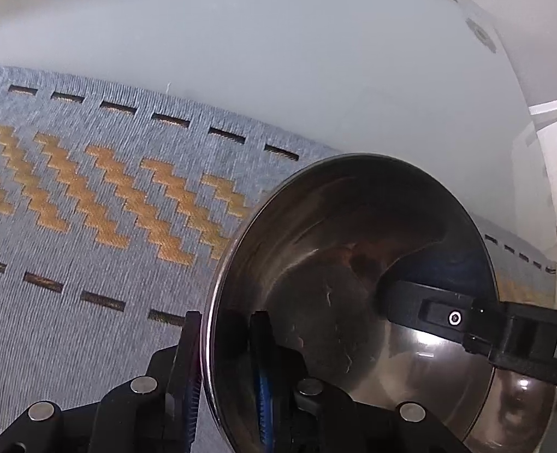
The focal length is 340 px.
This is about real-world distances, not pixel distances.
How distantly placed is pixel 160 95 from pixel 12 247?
14.0 centimetres

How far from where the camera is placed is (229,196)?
20.7 cm

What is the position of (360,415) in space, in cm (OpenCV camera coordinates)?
(2.3, 4.9, 7.7)

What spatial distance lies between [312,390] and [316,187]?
0.071m

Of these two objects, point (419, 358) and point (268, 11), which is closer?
point (419, 358)

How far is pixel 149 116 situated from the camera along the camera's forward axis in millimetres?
203

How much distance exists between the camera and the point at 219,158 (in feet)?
0.695

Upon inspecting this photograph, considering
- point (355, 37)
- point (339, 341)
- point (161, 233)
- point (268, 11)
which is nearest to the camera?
point (339, 341)

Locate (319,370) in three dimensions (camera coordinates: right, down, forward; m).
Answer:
(0.021, 0.065, 0.144)

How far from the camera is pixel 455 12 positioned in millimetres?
468

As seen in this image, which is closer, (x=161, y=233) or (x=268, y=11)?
(x=161, y=233)

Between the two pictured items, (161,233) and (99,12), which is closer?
(161,233)

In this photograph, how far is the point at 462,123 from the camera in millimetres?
332

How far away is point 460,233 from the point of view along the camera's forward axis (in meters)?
0.142

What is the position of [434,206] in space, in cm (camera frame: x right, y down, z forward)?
(7.0, -0.9, 13.8)

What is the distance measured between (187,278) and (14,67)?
0.682 ft

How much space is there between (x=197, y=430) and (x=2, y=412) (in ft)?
0.390

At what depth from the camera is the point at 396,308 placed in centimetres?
14.2

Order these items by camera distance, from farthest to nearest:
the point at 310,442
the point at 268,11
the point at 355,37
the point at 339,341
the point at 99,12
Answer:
the point at 355,37 → the point at 268,11 → the point at 99,12 → the point at 339,341 → the point at 310,442

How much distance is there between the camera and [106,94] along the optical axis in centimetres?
19.6

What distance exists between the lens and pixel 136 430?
0.060 metres

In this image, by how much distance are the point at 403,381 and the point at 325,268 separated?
0.239 feet

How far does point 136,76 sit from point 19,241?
139mm
